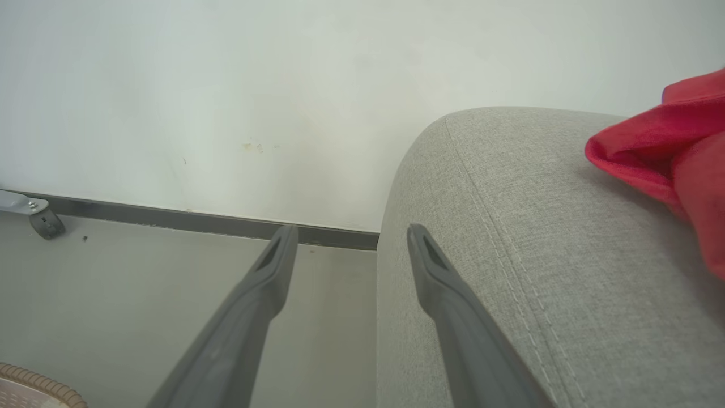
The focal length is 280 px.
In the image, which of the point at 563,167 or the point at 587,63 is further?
the point at 587,63

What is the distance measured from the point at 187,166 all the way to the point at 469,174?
1.595 feet

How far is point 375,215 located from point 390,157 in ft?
0.40

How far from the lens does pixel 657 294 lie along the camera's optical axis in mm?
106

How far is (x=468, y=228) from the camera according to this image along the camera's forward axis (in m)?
0.17

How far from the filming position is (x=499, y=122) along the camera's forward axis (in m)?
0.25

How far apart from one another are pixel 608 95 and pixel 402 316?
40.7cm

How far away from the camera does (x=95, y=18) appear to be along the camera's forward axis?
1.142ft

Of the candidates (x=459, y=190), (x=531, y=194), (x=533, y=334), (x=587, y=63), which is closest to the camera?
(x=533, y=334)

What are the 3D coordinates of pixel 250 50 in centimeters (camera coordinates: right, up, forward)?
(-15.2, 23.3, 36.2)

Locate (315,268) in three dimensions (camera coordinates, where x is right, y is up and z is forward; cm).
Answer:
(-9.5, -8.4, 53.8)

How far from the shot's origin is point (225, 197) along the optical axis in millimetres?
523

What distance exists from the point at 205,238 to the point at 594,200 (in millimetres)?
622

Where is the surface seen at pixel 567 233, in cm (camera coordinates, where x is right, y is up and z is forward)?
(10.3, -0.4, 13.9)

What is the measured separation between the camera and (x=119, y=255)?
515mm

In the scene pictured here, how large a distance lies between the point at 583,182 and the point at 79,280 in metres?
0.71

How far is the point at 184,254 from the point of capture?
1.754 ft

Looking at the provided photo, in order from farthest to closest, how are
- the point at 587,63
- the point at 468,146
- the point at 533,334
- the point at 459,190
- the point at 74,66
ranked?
the point at 74,66, the point at 587,63, the point at 468,146, the point at 459,190, the point at 533,334

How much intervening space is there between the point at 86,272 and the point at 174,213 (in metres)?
0.18

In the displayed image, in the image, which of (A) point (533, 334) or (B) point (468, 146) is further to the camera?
(B) point (468, 146)

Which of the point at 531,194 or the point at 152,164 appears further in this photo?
the point at 152,164

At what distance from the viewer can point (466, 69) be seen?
0.35 m

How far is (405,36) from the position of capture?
1.109 feet
